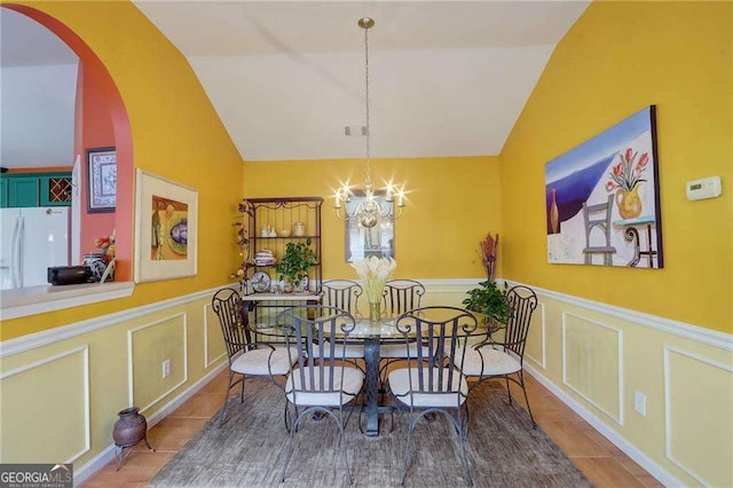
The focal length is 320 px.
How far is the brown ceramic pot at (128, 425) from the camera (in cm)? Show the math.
Edges: (129, 407), (129, 448)
True span ≈ 25.6 cm
Apparent span = 448 - 407 = 41 px
Distance from the camera = focal length × true span / apparent span = 320 × 25.6 / 41 = 199.8 cm
